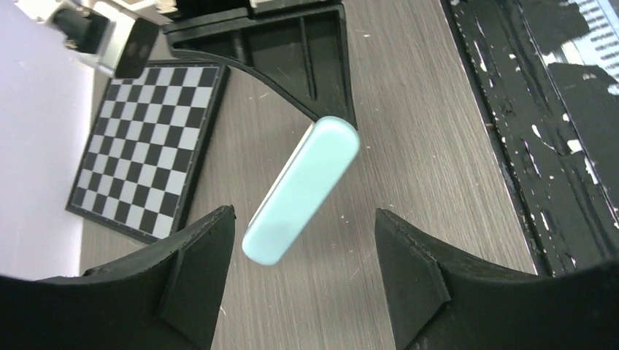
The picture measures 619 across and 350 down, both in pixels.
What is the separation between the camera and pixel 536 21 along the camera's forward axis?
1.095 ft

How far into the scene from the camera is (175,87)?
1.783ft

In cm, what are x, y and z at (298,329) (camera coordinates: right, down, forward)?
(-1.3, 18.2, 37.6)

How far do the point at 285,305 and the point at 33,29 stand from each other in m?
0.76

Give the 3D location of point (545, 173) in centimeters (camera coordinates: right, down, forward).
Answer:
(22.9, -0.4, 30.3)

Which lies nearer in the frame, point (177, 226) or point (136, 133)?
point (177, 226)

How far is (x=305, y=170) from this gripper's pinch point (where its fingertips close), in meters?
0.04

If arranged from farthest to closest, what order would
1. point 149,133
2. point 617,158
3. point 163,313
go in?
point 149,133
point 617,158
point 163,313

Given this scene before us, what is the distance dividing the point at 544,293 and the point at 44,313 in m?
0.07

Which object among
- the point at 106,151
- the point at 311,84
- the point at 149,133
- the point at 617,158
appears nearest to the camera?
the point at 311,84

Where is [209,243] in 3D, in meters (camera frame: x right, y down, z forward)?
(-0.036, 0.024, 0.113)

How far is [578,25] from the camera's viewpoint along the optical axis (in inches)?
12.42

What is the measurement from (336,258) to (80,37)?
311 mm

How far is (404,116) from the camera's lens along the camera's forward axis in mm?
378

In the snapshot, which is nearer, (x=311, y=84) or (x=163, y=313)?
(x=163, y=313)

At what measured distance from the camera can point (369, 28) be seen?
0.43 metres

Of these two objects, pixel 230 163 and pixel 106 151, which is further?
pixel 106 151

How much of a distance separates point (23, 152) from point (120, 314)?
71.7 centimetres

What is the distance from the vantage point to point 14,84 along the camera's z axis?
593 mm

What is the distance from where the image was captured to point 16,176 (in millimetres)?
556

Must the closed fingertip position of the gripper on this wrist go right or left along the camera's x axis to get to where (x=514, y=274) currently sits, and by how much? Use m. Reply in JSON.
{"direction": "right", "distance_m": 0.053}

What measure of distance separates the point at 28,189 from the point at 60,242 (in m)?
0.11

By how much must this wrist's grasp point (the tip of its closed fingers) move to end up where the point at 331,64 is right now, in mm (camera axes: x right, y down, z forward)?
(16, -87, 43)

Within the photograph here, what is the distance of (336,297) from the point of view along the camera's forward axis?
1.196 ft

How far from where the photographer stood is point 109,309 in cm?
5.7

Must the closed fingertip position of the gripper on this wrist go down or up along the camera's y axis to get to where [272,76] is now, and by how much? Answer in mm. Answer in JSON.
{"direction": "up", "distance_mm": 79}

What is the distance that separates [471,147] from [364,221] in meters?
0.14
